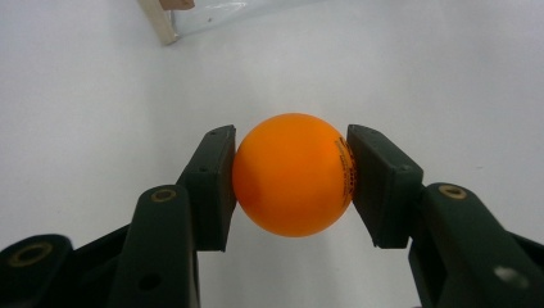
Report the depth value at pixel x=533, y=158. In millimetres, please.
160 mm
In the actual world, pixel x=467, y=30 is how far from pixel x=87, y=168 in millimetres?
254 mm
Under 37 mm from the camera, the orange ball at pixel x=291, y=173? Return a boolean.
false
Let me know the depth of pixel x=217, y=225. In millimetres, please.
79 mm
how far away is pixel x=87, y=168 from the camera in this shot
In millimetres, please.
180 mm
distance pixel x=31, y=119 and the orange ball at pixel x=291, y=173
In millimetres, please.
197 mm
In the actual world, pixel x=144, y=95 is how far from pixel x=525, y=213 in millimetres?
240 mm
